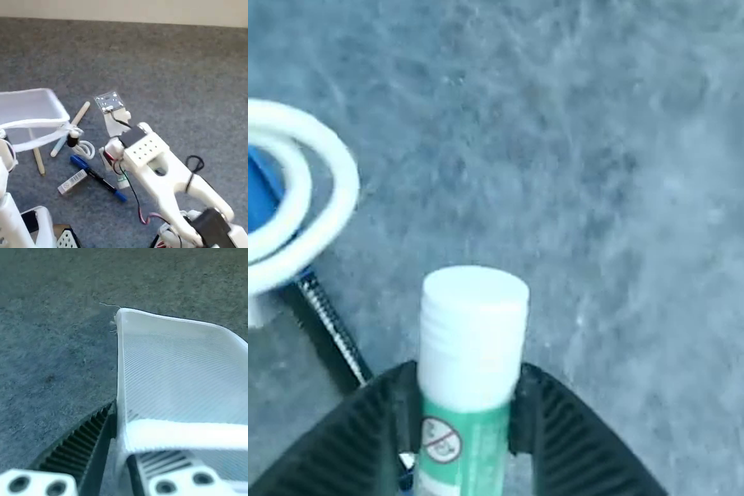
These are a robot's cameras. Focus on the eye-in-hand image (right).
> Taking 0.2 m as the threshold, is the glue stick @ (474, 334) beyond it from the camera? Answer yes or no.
No
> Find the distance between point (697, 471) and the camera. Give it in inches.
6.7 in
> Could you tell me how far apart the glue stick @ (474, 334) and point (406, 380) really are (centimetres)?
1.9 cm
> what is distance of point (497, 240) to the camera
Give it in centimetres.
16.1 cm
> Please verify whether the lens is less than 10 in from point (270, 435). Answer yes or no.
Yes
